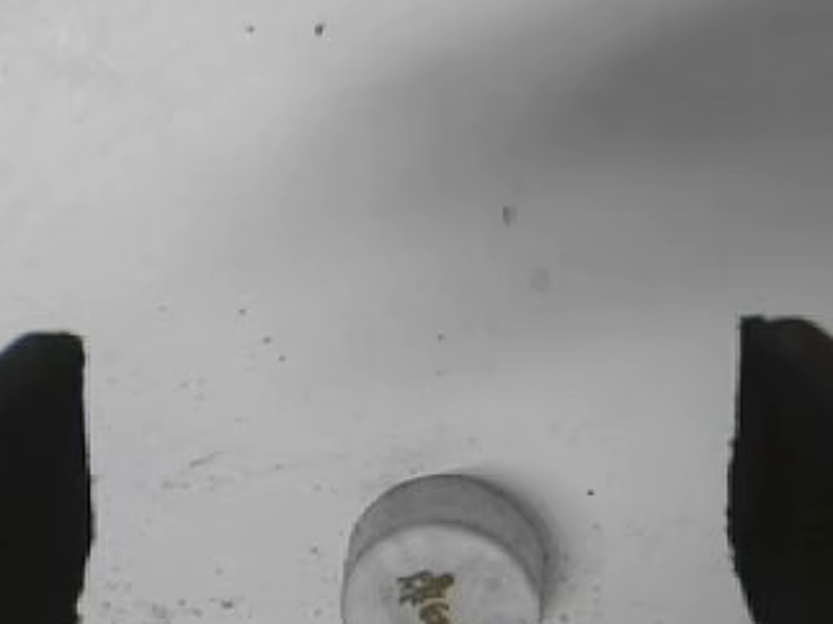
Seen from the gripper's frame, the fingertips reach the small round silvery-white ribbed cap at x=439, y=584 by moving 0 inches right, 2 inches down and 1 inch forward.
